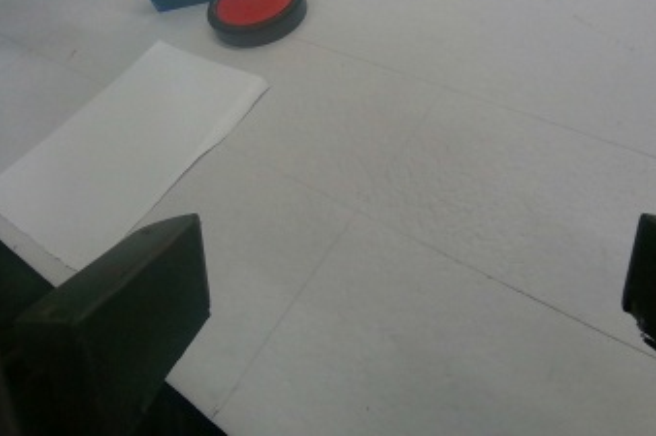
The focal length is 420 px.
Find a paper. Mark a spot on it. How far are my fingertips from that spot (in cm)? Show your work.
Where the fingertips would meet: pixel (409, 227), depth ≈ 11.2 cm
Paper: pixel (78, 190), depth ≈ 23.8 cm
Ahead = object depth − fingertip depth = 23.8 − 11.2 = 12.6 cm
Right of the fingertips ≈ -17.7 cm
Down from the fingertips ≈ -1.3 cm
Total distance = √(ahead² + right² + down²) = √(12.6² + (-17.7)² + (-1.3)²) = 21.8 cm
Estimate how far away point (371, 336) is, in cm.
17.5
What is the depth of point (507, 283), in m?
0.18
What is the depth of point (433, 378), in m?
0.16
